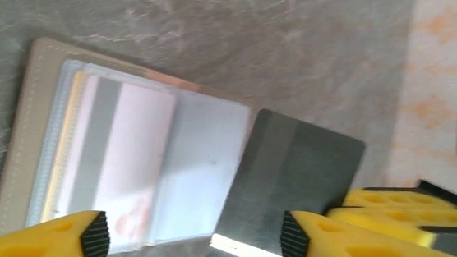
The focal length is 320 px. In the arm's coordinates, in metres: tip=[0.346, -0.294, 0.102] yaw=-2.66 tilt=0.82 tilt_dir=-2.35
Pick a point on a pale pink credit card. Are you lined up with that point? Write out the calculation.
Pale pink credit card: pixel (136, 154)
Where the gripper would land, going straight down: (68, 154)
Offset right in the image ≈ 0.035 m
Offset up in the image ≈ -0.009 m
Image right, in the arm's axes = (cos(yaw), sin(yaw)) = (cos(-2.66), sin(-2.66)) = (-0.886, -0.463)
Image up, in the arm's axes = (-sin(yaw), cos(yaw)) = (0.463, -0.886)
Move = offset right × image right + offset up × image up = 0.035 × (-0.886, -0.463) + (-0.009) × (0.463, -0.886) = (-0.035, -0.008) m
Target = tip + move = (0.346, -0.294) + (-0.035, -0.008) = (0.311, -0.302) m
Length of the move = √((-0.035)² + (-0.008)²) = 0.036 m
Lined up (within 0.02 m)? 0.036 ≥ 0.02, so no
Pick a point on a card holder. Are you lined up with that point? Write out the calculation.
Card holder: pixel (21, 147)
Where the gripper would land, going straight down: (68, 154)
Offset right in the image ≈ -0.019 m
Offset up in the image ≈ 0.007 m
Image right, in the arm's axes = (cos(yaw), sin(yaw)) = (cos(-2.66), sin(-2.66)) = (-0.886, -0.463)
Image up, in the arm's axes = (-sin(yaw), cos(yaw)) = (0.463, -0.886)
Move = offset right × image right + offset up × image up = -0.019 × (-0.886, -0.463) + 0.007 × (0.463, -0.886) = (0.020, 0.003) m
Target = tip + move = (0.346, -0.294) + (0.020, 0.003) = (0.366, -0.291) m
Length of the move = √(0.020² + 0.003²) = 0.02022 m
Lined up (within 0.02 m)? 0.02022 ≥ 0.02, so no
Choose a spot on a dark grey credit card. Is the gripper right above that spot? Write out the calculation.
Dark grey credit card: pixel (296, 188)
Where the gripper would land, going straight down: (68, 154)
Offset right in the image ≈ 0.066 m
Offset up in the image ≈ -0.014 m
Image right, in the arm's axes = (cos(yaw), sin(yaw)) = (cos(-2.66), sin(-2.66)) = (-0.886, -0.463)
Image up, in the arm's axes = (-sin(yaw), cos(yaw)) = (0.463, -0.886)
Move = offset right × image right + offset up × image up = 0.066 × (-0.886, -0.463) + (-0.014) × (0.463, -0.886) = (-0.065, -0.018) m
Target = tip + move = (0.346, -0.294) + (-0.065, -0.018) = (0.281, -0.312) m
Length of the move = √((-0.065)² + (-0.018)²) = 0.067 m
Lined up (within 0.02 m)? 0.067 ≥ 0.02, so no
